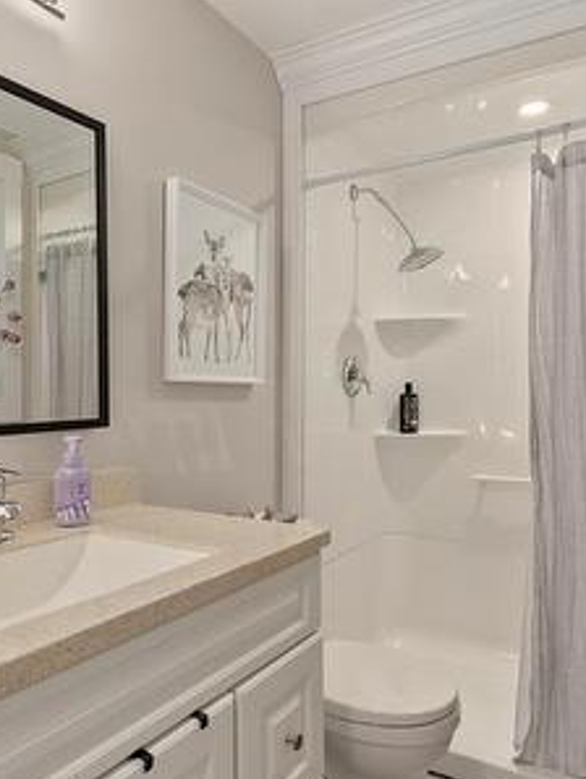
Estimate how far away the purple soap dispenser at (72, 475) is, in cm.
125.9
